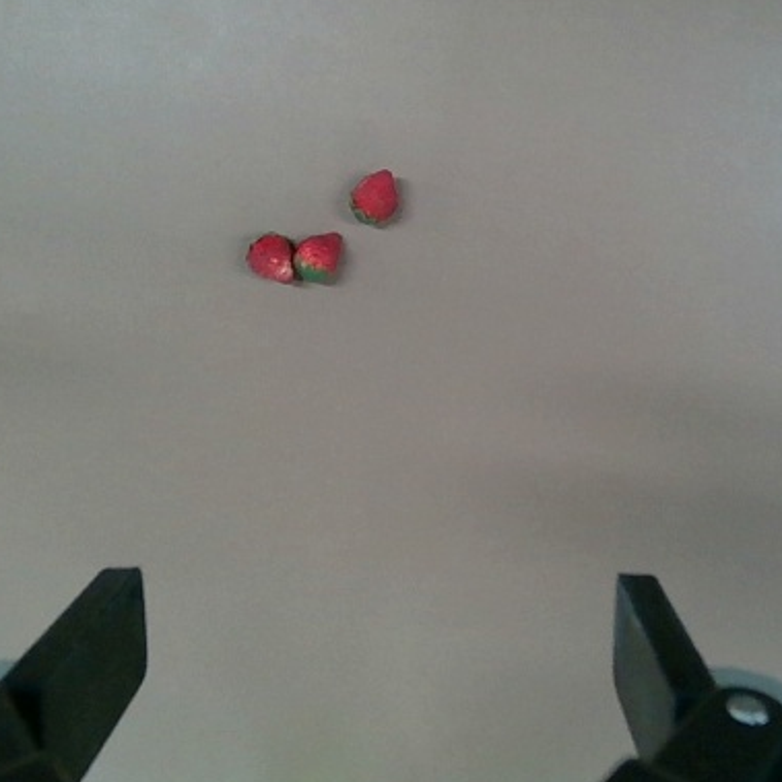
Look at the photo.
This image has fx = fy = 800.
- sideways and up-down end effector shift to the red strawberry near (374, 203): Left: 0.031 m; up: 0.081 m.
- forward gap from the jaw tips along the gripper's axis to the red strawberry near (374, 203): 0.395 m.
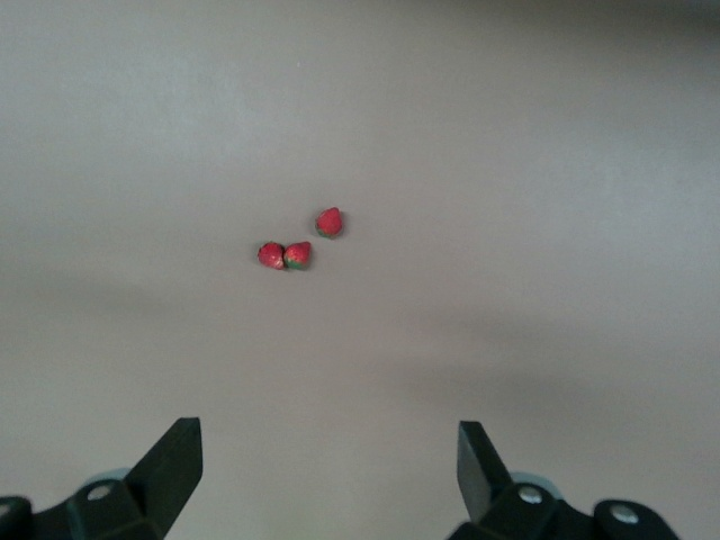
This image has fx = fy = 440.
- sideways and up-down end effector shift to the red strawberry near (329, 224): Left: 0.027 m; up: 0.074 m.
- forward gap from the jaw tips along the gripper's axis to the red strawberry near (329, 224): 0.383 m.
